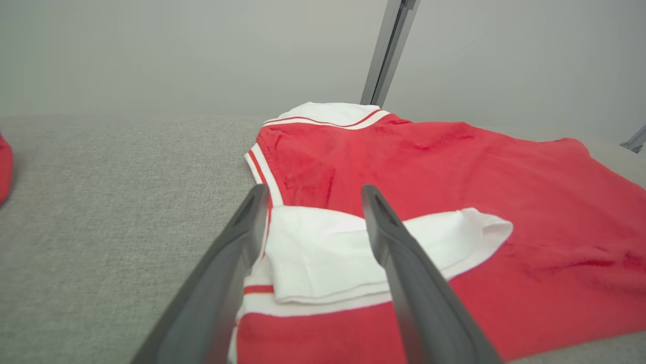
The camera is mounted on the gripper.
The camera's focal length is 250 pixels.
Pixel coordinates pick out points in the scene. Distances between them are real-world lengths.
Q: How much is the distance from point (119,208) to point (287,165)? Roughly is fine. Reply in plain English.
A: The real-world distance between point (119,208) and point (287,165) is approximately 12 cm.
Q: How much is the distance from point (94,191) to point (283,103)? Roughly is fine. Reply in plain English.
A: The real-world distance between point (94,191) and point (283,103) is approximately 45 cm.
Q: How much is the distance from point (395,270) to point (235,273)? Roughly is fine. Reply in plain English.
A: The real-world distance between point (395,270) and point (235,273) is approximately 5 cm.
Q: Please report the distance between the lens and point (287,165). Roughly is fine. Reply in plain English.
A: Looking through the camera, point (287,165) is about 21 cm away.
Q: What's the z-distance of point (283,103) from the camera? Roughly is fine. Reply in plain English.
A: From the lens, point (283,103) is about 57 cm away.
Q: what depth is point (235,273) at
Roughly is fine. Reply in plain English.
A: In camera coordinates, point (235,273) has a depth of 7 cm.
